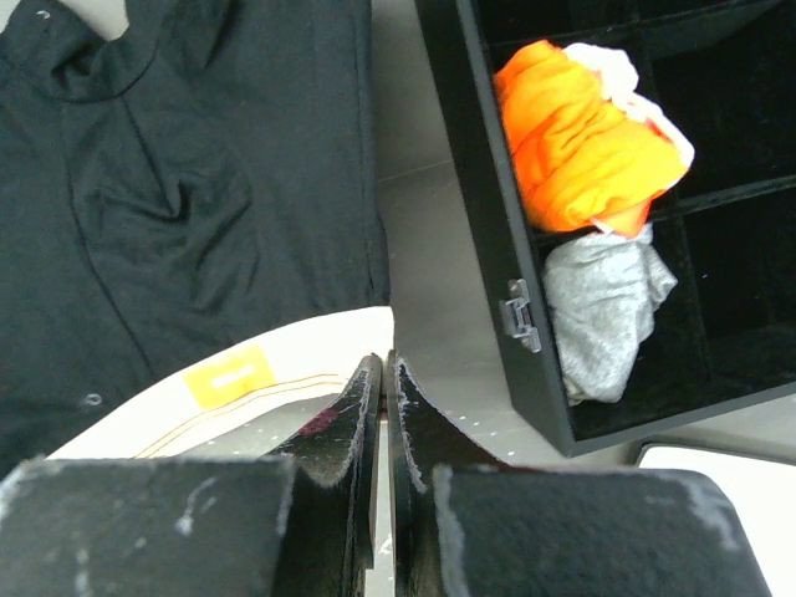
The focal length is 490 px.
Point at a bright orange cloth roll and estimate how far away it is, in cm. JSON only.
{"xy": [578, 124], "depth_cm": 21.8}
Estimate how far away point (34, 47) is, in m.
0.238
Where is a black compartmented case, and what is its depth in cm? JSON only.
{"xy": [473, 187], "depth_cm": 24.2}
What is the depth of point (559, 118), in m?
0.215
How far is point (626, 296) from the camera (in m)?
0.236
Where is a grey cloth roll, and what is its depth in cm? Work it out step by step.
Position in the image: (603, 312)
Edge pixels: (600, 232), (629, 376)
Size in pixels = √((629 - 600)² + (376 - 232)²) = 147 px
Real size ≈ 6.9 cm
Depth = focal length · real size / size in pixels = 490 · 6.9 / 147 = 23.0 cm
